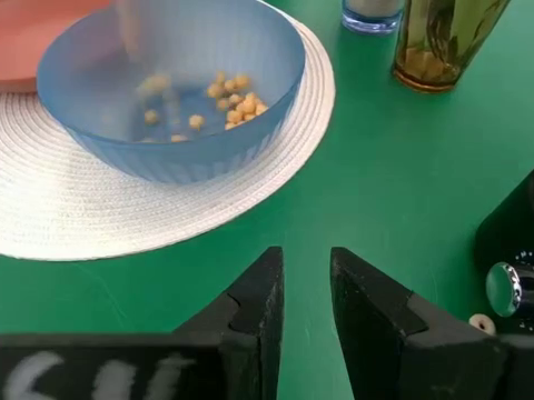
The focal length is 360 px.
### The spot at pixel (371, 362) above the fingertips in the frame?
No.

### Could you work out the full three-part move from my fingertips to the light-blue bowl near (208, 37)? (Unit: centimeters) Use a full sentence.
From the current fingertip position, the light-blue bowl is reached by moving 6.4cm to the left, 7.9cm up and 23.5cm forward.

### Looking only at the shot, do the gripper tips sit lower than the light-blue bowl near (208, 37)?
Yes.

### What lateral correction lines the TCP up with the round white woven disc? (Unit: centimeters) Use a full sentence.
The left-right offset of the round white woven disc with respect to the end effector is 19.3cm to the left.

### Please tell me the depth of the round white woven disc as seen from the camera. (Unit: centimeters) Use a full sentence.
From where the picture was taken, the round white woven disc is about 25.5cm away.

